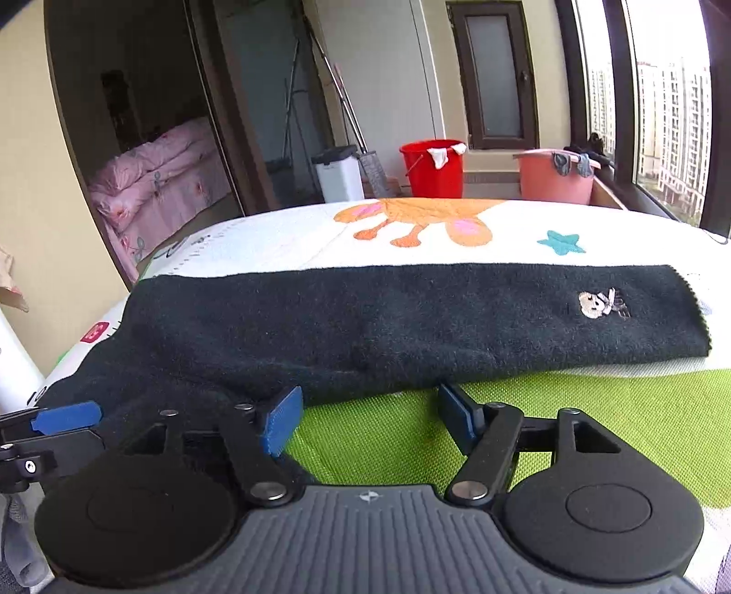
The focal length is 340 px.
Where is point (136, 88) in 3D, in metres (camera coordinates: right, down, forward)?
(-1.797, -1.716, 1.743)

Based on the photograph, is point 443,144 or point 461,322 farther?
point 443,144

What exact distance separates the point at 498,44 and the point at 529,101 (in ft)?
1.298

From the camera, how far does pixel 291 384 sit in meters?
0.167

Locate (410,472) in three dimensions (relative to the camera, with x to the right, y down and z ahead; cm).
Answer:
(1.8, 7.0, 13.5)

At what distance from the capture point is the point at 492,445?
7.3 cm

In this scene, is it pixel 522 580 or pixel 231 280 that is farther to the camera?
pixel 231 280

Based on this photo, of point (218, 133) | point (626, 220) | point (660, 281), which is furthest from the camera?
point (218, 133)

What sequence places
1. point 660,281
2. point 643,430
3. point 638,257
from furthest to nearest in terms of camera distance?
point 638,257 > point 660,281 > point 643,430

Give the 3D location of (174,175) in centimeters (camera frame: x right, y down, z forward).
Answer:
(-101.6, -70.3, 147.2)

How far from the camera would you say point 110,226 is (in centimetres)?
117.3

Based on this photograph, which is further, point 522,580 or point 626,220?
point 626,220

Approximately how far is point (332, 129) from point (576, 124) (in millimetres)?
1520

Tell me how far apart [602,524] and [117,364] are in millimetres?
291

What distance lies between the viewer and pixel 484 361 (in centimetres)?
15.7

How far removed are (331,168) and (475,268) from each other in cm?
149.4

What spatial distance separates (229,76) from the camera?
1065 millimetres

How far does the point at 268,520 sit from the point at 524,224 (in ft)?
1.018

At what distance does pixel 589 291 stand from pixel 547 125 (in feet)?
6.607

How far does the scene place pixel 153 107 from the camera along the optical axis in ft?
6.012

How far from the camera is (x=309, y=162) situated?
203.1cm

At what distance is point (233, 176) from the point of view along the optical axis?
130.5 centimetres

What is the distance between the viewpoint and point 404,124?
6.044 ft
